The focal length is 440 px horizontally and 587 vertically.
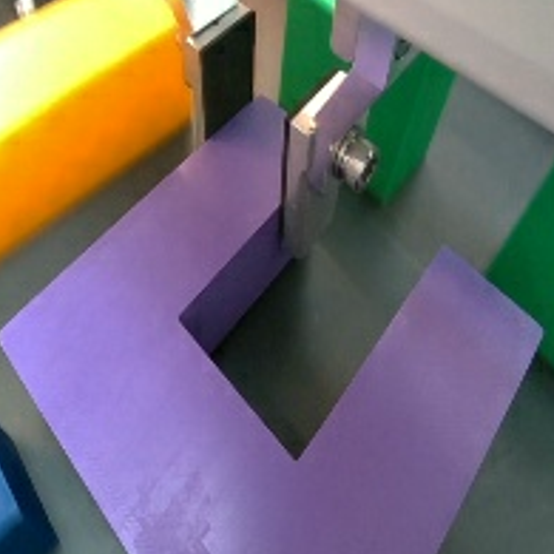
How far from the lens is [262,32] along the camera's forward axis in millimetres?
224

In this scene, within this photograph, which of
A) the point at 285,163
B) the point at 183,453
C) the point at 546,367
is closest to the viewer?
the point at 183,453

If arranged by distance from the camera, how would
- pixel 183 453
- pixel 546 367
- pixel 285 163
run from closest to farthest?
pixel 183 453 → pixel 285 163 → pixel 546 367

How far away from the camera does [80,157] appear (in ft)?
0.520

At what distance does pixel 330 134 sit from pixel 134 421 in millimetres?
78

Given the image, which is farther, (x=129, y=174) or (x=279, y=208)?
(x=129, y=174)

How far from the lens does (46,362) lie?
4.54 inches

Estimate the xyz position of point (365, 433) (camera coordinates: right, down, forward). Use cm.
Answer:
(2.2, 3.0, 11.5)

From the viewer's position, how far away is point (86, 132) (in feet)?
0.508

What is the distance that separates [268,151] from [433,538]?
0.100 meters

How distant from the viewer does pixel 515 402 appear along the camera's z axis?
0.151m

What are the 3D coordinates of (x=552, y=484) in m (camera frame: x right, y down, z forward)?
(0.083, 0.047, 0.141)

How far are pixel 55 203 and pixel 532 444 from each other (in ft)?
0.573

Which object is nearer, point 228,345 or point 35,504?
point 35,504

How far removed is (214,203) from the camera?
0.143 metres

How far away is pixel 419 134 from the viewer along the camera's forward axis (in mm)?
171

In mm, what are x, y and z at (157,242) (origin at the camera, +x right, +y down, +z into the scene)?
(-37, -8, 135)

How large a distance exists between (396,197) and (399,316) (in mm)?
65

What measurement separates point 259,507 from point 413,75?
4.33 inches

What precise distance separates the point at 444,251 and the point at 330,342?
42 mm

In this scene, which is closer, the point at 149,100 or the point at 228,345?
the point at 228,345

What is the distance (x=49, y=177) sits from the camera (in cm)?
15.2

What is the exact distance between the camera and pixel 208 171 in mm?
149
